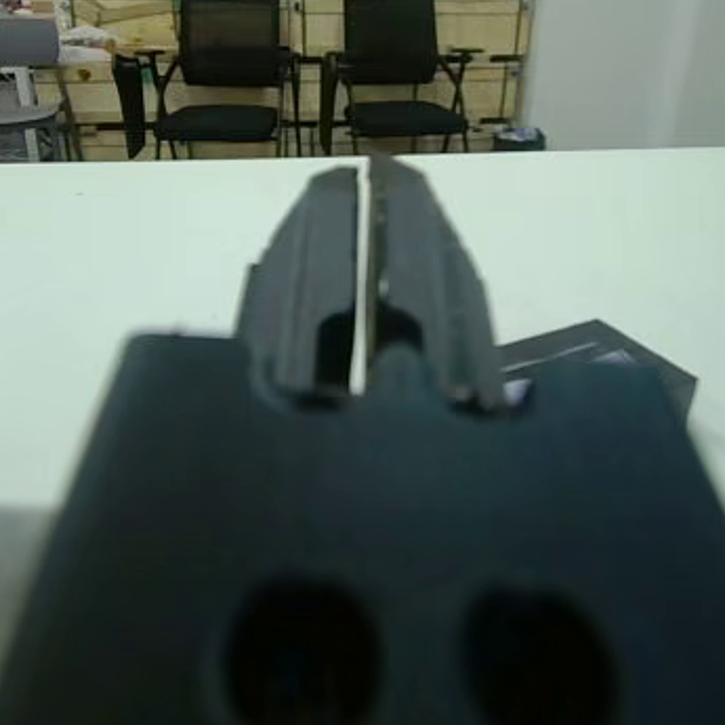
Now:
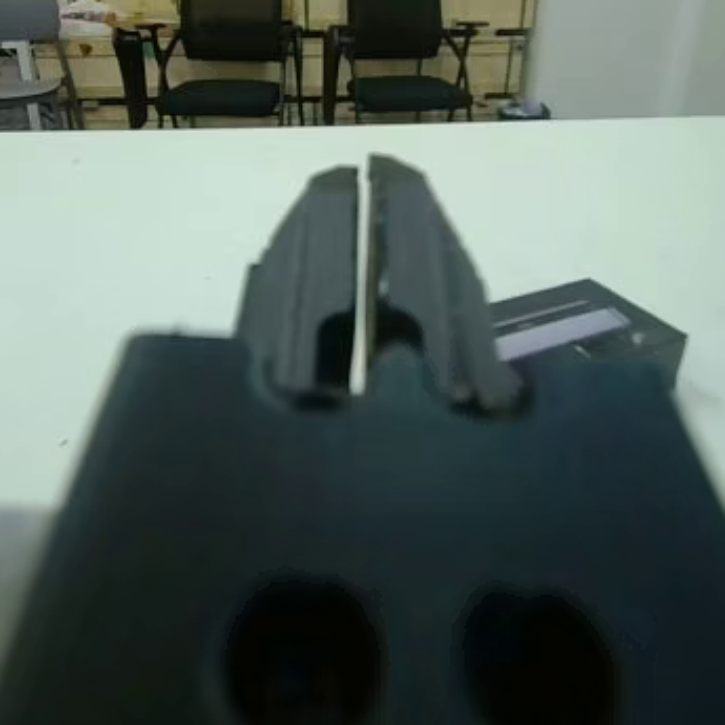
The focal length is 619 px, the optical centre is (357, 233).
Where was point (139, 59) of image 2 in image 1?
[138, 85]
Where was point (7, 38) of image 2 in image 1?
[6, 64]
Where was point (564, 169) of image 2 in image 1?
[563, 199]
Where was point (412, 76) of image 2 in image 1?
[409, 101]
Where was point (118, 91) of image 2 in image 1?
[116, 116]
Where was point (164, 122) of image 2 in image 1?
[162, 147]
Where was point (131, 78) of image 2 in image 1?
[129, 104]
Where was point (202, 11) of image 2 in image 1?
[201, 38]
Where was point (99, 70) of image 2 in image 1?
[98, 95]
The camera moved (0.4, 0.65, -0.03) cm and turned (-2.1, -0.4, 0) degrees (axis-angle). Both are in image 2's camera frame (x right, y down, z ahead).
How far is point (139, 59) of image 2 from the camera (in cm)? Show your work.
In image 1: (138, 85)
Lens distortion: small
Without the rotation = (138, 85) rotated by (2.1, 0.4, 0) degrees = (141, 61)
Shift in x = 141 − 139 = 2 px, too small to triangulate
Depth ≈ 247.9 cm
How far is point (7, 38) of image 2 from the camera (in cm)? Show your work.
In image 1: (6, 64)
Lens distortion: small
Without the rotation = (6, 64) rotated by (2.1, 0.4, 0) degrees = (8, 40)
Shift in y = 40 − 38 = 2 px, too small to triangulate
Depth ≈ 259.1 cm
